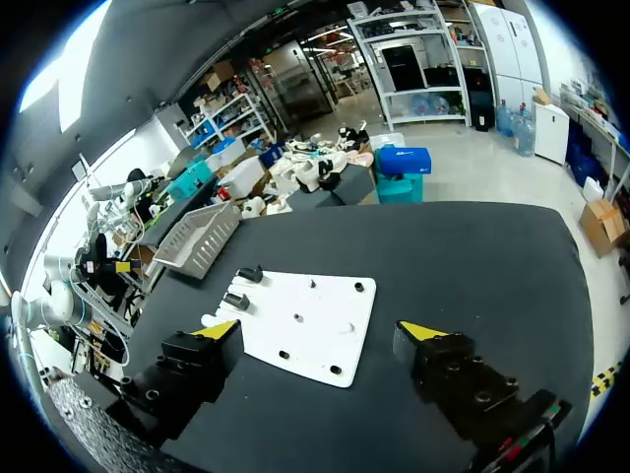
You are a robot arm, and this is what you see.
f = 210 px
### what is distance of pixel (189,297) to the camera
0.470 metres

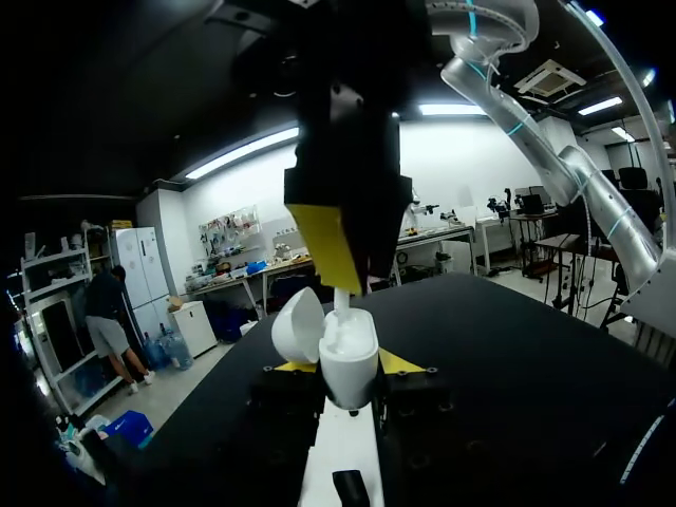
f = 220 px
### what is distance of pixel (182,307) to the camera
2.081 metres

